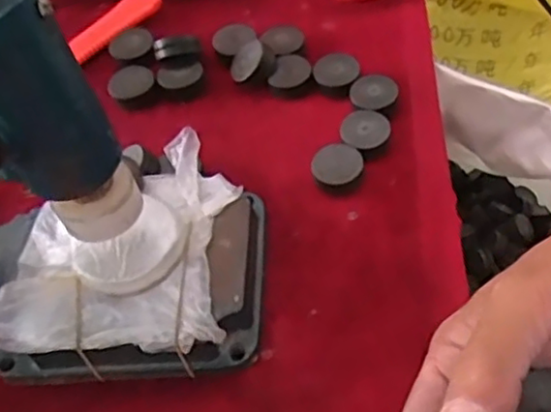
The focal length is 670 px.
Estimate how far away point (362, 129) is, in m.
0.442
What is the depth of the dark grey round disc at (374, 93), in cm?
46.1
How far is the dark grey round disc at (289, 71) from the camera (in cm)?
47.9
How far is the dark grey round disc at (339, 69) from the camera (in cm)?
47.8
